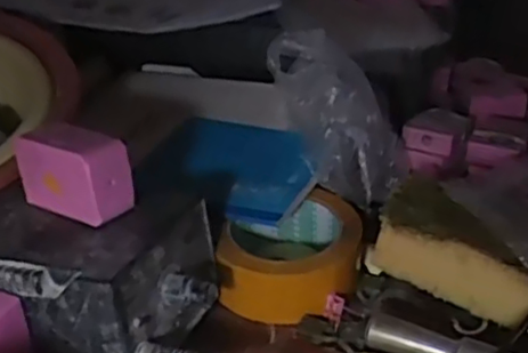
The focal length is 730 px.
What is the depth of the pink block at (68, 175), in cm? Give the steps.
Edges: (19, 174), (131, 174)
Physical size ≈ 6.6 cm
Size in the image = 131 − 19 = 112 px
Depth = focal length × physical size ÷ size in the image = 730 × 6.6 ÷ 112 = 43.0 cm
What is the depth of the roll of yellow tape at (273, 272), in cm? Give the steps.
Edges: (215, 252), (361, 252)
Physical size ≈ 10.2 cm
Size in the image = 361 − 215 = 146 px
Depth = focal length × physical size ÷ size in the image = 730 × 10.2 ÷ 146 = 51.0 cm
